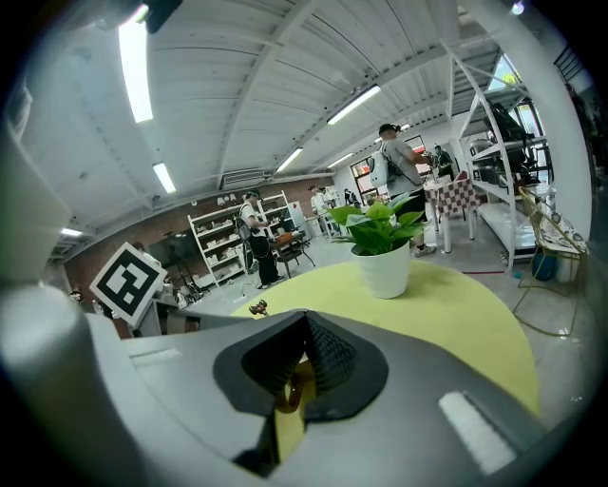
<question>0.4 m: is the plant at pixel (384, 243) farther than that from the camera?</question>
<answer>no</answer>
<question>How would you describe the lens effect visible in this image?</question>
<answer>The image shows strong wide-angle, fisheye-like distortion with dark corners.</answer>
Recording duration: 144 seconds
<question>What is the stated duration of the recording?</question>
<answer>The stated duration of the recording is 144 seconds.</answer>
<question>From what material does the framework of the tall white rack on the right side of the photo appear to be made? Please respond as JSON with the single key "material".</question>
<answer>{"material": "metal"}</answer>
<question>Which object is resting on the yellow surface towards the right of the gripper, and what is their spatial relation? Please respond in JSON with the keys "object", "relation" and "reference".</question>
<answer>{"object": "potted plant", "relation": "on", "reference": "yellow surface"}</answer>
